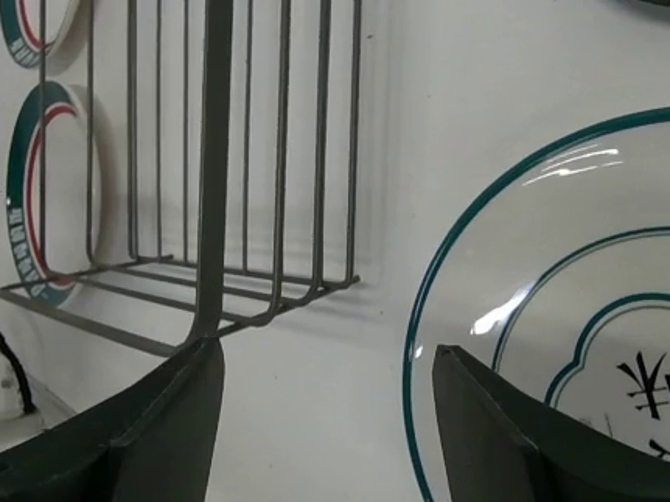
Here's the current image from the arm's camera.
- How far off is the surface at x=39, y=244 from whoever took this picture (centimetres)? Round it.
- Somewhere near 57cm.
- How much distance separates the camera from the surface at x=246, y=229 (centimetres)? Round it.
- 36cm or so.
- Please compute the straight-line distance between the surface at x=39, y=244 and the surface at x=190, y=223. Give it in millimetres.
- ~252mm
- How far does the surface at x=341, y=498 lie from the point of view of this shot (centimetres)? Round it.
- Maybe 31cm.
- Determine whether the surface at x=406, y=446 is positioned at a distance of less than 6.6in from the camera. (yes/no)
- no
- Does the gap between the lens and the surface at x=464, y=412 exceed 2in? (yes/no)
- yes
